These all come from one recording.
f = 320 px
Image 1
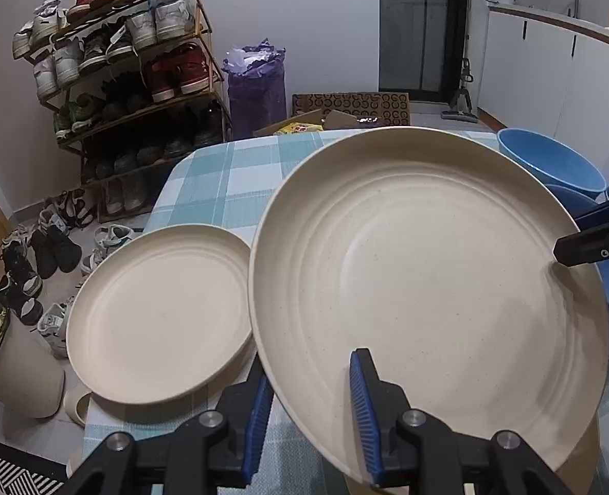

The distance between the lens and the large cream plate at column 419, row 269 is 15.1 cm.
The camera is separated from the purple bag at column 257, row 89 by 87.3 cm.
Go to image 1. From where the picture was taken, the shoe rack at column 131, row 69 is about 90.2 cm away.
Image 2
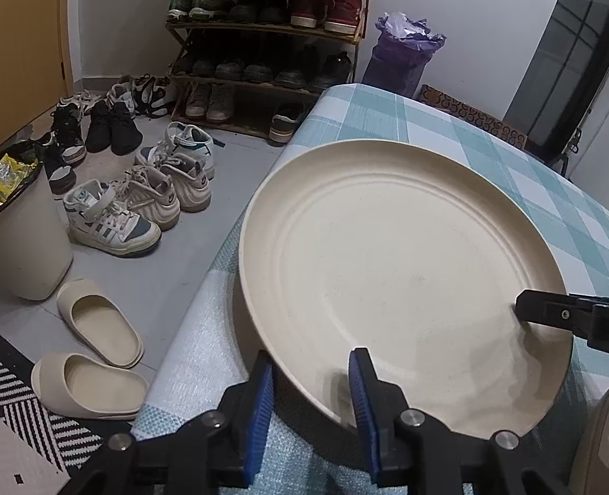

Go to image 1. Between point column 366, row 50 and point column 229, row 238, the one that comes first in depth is point column 229, row 238.
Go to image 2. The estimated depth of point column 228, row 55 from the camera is 95.9 cm.
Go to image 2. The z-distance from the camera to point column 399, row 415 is 7.3 cm.
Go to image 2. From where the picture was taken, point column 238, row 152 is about 103.6 cm away.
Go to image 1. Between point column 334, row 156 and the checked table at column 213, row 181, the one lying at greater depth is the checked table at column 213, row 181.
